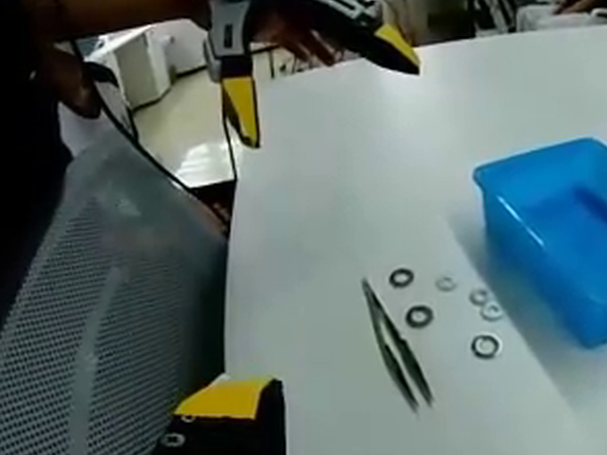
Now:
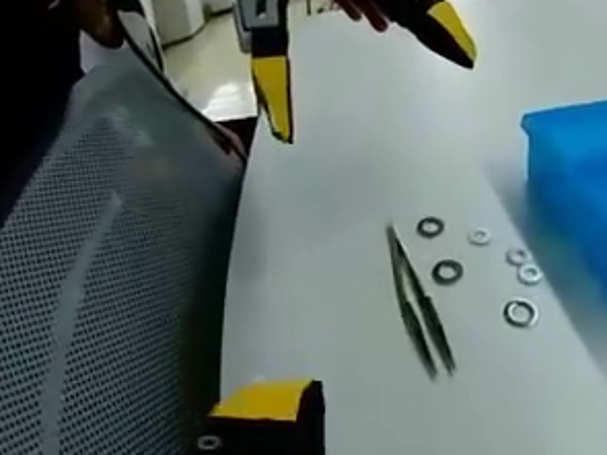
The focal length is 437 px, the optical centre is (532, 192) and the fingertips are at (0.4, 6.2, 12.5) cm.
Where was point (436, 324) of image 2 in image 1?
[413, 363]
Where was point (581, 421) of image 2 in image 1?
[546, 436]
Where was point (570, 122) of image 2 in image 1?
[520, 170]
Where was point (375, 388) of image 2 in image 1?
[362, 421]
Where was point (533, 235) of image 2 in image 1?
[493, 276]
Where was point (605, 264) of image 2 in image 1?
[558, 296]
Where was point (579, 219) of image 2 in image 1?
[532, 258]
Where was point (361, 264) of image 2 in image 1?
[339, 307]
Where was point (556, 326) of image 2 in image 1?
[518, 355]
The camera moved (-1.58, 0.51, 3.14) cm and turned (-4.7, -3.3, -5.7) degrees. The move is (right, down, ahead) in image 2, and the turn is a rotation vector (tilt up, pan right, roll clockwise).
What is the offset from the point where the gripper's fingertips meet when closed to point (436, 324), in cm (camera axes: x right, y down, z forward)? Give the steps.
Same point in image 1: (413, 363)
Lens distortion: too large to triangulate
Estimated depth ≈ 23.1 cm
Right of the camera ≈ -5.4 cm
Down from the camera ≈ 7.4 cm
Offset = (right, down, depth) − fingertips = (-5.4, 7.4, 23.1) − (0.4, 6.2, 12.5) = (-5.8, 1.2, 10.6) cm
Between the fingers? no
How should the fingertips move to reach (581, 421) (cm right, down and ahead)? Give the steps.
Same point in image 1: (546, 436)
Lens distortion: too large to triangulate
Estimated depth ≈ 19.2 cm
Right of the camera ≈ 2.4 cm
Down from the camera ≈ 11.2 cm
Offset = (right, down, depth) − fingertips = (2.4, 11.2, 19.2) − (0.4, 6.2, 12.5) = (2.0, 5.0, 6.7) cm
Between the fingers? no
